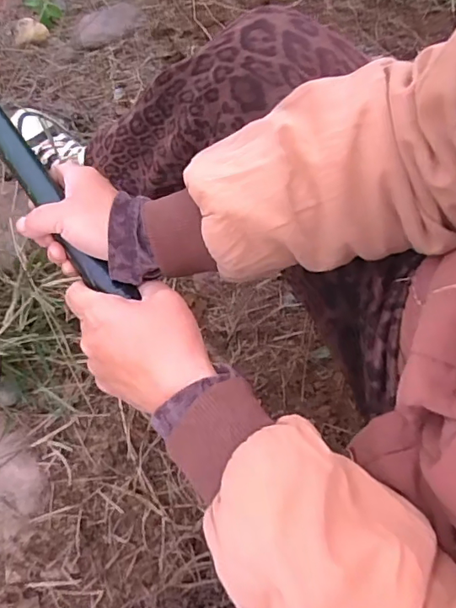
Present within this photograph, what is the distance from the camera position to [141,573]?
631mm

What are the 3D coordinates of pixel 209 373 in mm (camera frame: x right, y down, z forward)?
(-13, 38, 303)

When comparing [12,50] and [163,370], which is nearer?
[163,370]

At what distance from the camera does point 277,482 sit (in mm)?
258

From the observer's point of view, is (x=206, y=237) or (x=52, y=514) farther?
(x=52, y=514)

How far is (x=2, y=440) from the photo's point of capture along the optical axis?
64.6 cm

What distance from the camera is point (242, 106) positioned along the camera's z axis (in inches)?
14.65

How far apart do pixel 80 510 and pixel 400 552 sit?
0.49 metres

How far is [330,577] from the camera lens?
0.24 metres

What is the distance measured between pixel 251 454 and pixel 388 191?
173mm

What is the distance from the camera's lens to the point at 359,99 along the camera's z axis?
31.3 cm

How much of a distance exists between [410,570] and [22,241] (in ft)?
1.95

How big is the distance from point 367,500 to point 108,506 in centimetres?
45.7

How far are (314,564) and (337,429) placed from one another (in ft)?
1.43

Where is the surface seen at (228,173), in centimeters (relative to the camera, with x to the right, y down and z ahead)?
(0.0, -8.6, 32.0)

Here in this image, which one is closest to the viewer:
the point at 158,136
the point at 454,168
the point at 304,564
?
the point at 304,564

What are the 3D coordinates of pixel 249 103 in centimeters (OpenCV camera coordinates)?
(1.6, -15.4, 36.8)

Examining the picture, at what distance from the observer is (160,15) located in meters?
0.84

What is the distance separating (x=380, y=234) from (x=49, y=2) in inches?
32.27

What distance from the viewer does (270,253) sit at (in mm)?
342

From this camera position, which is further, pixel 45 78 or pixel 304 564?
pixel 45 78

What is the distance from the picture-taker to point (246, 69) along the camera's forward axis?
1.171 feet

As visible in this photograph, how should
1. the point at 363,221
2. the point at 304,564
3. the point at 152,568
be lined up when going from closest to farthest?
the point at 304,564 < the point at 363,221 < the point at 152,568
